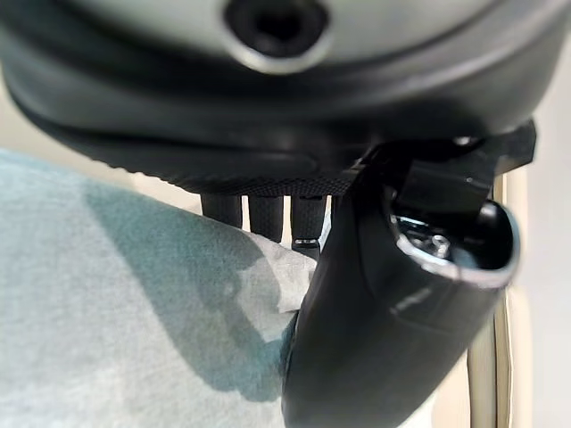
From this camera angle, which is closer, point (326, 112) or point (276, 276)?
point (326, 112)

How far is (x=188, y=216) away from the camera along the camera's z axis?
3.75 inches

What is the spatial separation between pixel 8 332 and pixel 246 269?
0.062m

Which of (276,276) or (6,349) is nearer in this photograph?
(6,349)

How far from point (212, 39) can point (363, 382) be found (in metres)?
0.088

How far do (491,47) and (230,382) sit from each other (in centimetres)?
11.0

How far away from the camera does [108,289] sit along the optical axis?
3.05 inches

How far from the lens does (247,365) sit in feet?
0.311

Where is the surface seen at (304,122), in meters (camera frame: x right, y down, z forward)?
(0.001, -0.020, 0.053)

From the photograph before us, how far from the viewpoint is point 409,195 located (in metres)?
0.064

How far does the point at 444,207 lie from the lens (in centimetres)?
6.4

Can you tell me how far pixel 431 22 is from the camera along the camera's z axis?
41 mm

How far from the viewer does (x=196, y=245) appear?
94 millimetres

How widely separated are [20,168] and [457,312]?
12.0cm

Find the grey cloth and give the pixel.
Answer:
(116, 313)

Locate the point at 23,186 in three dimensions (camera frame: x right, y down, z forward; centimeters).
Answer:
(-7.6, -1.0, 7.3)

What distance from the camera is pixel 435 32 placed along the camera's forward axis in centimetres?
4.2

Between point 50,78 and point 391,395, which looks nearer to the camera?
point 50,78
